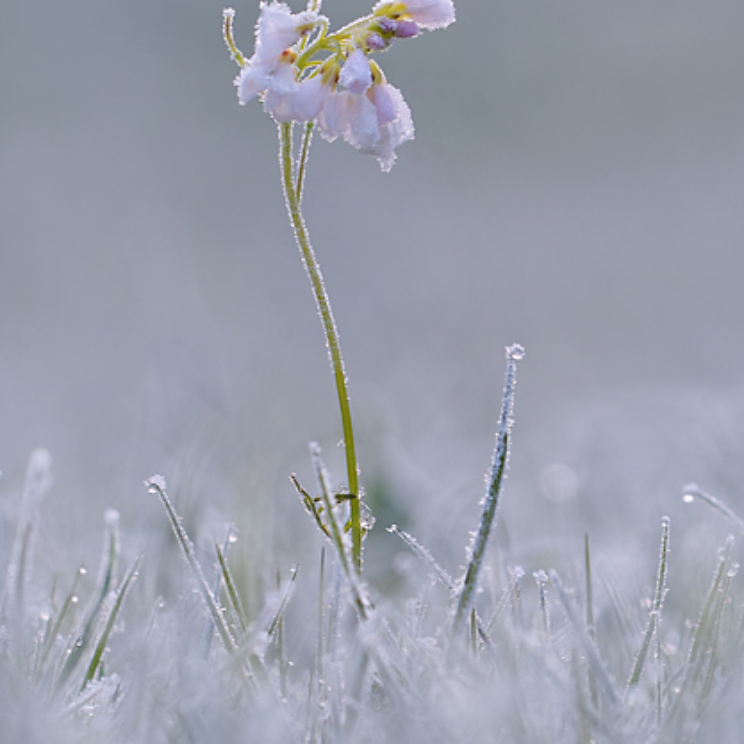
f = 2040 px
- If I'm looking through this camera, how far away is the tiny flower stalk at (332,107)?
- ~25.5 centimeters
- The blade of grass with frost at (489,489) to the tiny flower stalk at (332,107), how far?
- ~5.2 centimeters
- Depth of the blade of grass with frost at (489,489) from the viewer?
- ~24.1 centimeters
